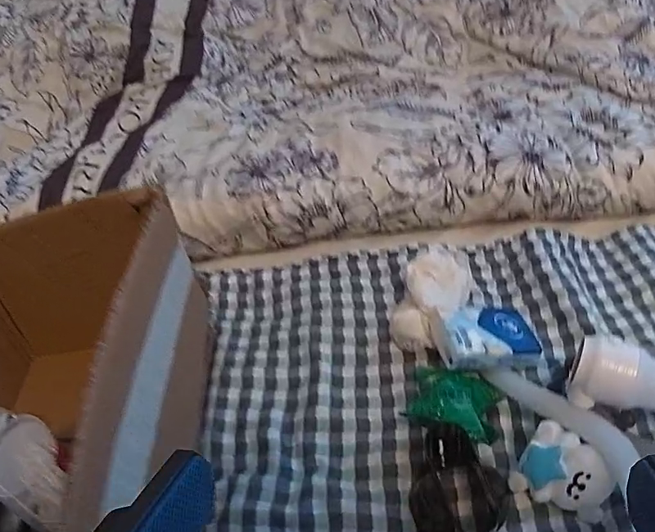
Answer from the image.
(1) The floral duvet at (399, 96) vs the point at (513, 307): is the first one nearer the camera? Yes or no?
Solution: No.
(2) I want to know how far the point at (333, 207) is from the camera.
Solution: 47.6 centimetres.
(3) What's the length of the vector from the floral duvet at (399, 96) to the point at (256, 27)?
Solution: 35.3 centimetres.
(4) how much deeper in the frame is the point at (256, 27) than the point at (402, 250)
Solution: 31.5 centimetres.
(5) Based on this photo, what's the distance between the point at (76, 51) and the point at (402, 250)?
Solution: 61.0 centimetres.
(6) The point at (322, 374) vs the point at (76, 51), which is nearer the lens?
Solution: The point at (322, 374).
(7) Could you work out the distance between the point at (65, 435) and the point at (333, 207)?
Solution: 31.5 centimetres.
(8) I want to know how far the point at (65, 435) is from the camera.
Solution: 35.7 centimetres.
